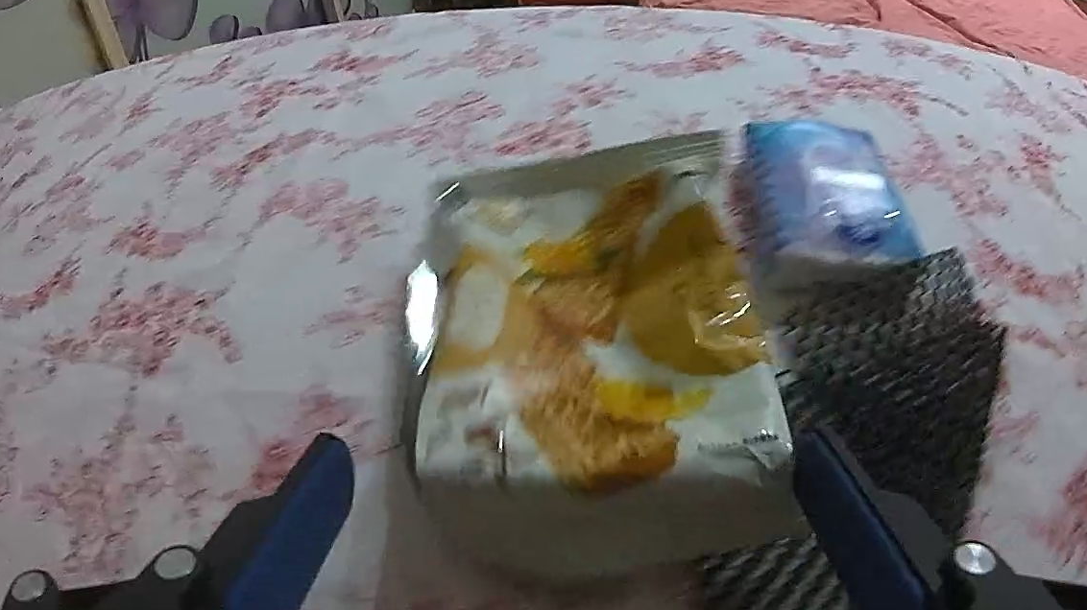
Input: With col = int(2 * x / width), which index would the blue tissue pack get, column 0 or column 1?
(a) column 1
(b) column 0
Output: a
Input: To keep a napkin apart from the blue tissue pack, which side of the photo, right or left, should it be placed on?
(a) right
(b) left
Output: b
